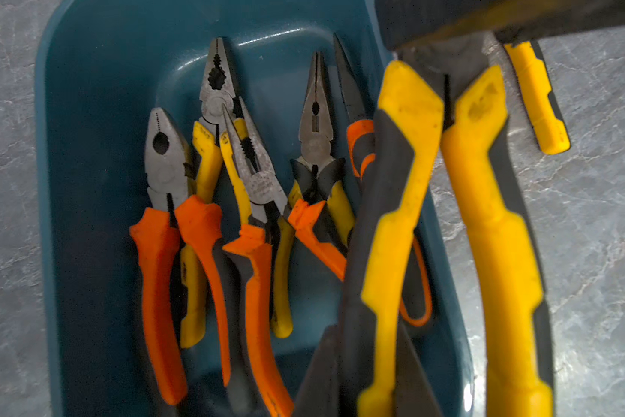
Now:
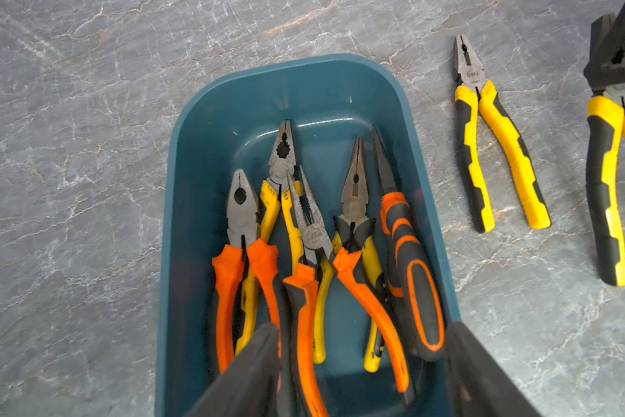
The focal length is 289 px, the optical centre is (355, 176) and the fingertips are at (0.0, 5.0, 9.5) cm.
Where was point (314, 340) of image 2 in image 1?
[276, 313]
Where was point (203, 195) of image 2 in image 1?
[116, 146]
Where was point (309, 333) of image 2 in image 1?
[262, 308]
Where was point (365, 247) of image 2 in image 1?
[332, 196]
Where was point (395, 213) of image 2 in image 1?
[362, 147]
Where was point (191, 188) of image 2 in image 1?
[97, 137]
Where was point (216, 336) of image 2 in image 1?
[143, 320]
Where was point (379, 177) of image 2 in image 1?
[344, 103]
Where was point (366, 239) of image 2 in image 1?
[332, 185]
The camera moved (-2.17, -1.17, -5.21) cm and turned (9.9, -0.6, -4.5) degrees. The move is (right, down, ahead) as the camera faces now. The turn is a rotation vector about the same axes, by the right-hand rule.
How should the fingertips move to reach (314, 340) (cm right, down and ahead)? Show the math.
In image 1: (276, 313)
Lens distortion: small
Without the rotation = (276, 313) rotated by (-9.9, 0.6, 4.5) degrees = (258, 372)
Disparity in x = 258 - 314 = -56 px
Pixels from centre = 258 - 355 = -97 px
Depth = (focal length * move right - pixels from centre * move ahead) / disparity = (289 * (-2.17) - (-97) * (-5.21)) / (-56) = (-627.13 - 505.37) / (-56) = -1132.5 / (-56) = 20.2 cm
Right of the camera: about -2.8 cm
Down from the camera: about 10.8 cm
From the fingertips = (right, down, depth) - fingertips = (-2.8, 10.8, 20.2) - (0.0, 5.0, 9.5) = (-2.8, 5.8, 10.7) cm
Would closing now pinch that exact spot? no
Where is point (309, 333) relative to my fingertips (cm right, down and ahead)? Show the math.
In image 1: (262, 308)
Lens distortion: small
Without the rotation = (262, 308) rotated by (-9.9, 0.6, 4.5) degrees = (243, 365)
Disparity in x = 243 - 309 = -66 px
Pixels from centre = 243 - 355 = -112 px
Depth = (focal length * move right - pixels from centre * move ahead) / disparity = (289 * (-2.17) - (-112) * (-5.21)) / (-66) = (-627.13 - 583.52) / (-66) = -1210.65 / (-66) = 18.3 cm
Right of the camera: about -2.9 cm
Down from the camera: about 9.3 cm
From the fingertips = (right, down, depth) - fingertips = (-2.9, 9.3, 18.3) - (0.0, 5.0, 9.5) = (-2.9, 4.3, 8.8) cm
Would closing now pinch that exact spot? no
